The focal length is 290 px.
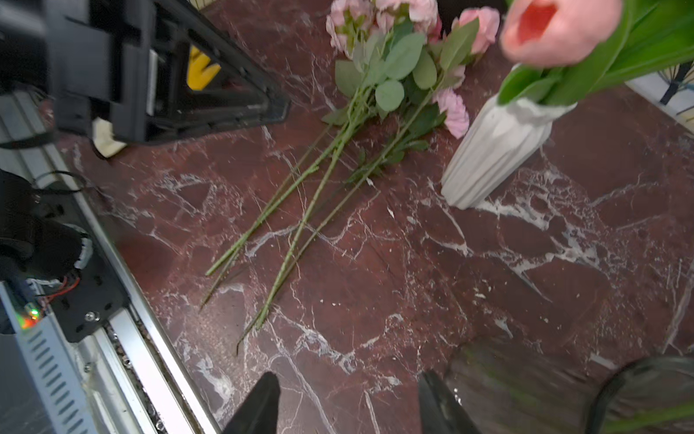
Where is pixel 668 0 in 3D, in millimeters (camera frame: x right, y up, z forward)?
(167, 105, 153)

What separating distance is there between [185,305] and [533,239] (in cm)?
44.3

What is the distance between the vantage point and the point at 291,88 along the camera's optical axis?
457 mm

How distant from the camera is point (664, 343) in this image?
0.341 meters

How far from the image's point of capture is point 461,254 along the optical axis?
0.375 metres

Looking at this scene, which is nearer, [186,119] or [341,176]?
[186,119]

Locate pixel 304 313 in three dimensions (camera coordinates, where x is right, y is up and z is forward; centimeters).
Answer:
(-5.1, -10.8, 35.4)

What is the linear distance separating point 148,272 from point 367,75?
0.356 m

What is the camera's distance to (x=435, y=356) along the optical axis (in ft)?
1.109

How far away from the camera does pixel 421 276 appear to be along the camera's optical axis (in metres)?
0.366

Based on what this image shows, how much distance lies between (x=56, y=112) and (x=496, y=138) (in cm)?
29.1

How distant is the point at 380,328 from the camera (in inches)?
13.70

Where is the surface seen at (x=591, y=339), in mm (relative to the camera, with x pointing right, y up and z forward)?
(285, -133, 343)

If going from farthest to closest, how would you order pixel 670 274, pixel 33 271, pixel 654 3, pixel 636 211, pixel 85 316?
pixel 636 211, pixel 670 274, pixel 85 316, pixel 33 271, pixel 654 3

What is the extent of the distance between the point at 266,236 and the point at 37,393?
0.291 metres

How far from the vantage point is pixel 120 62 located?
0.131 metres

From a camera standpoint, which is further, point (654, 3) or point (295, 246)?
point (295, 246)

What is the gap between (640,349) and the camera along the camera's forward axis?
339mm

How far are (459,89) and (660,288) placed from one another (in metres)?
0.351

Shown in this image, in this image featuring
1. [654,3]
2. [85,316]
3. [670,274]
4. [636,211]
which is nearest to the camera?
[654,3]

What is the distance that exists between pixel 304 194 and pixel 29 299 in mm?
351

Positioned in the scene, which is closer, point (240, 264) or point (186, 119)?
point (186, 119)

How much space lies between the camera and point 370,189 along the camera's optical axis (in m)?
0.404
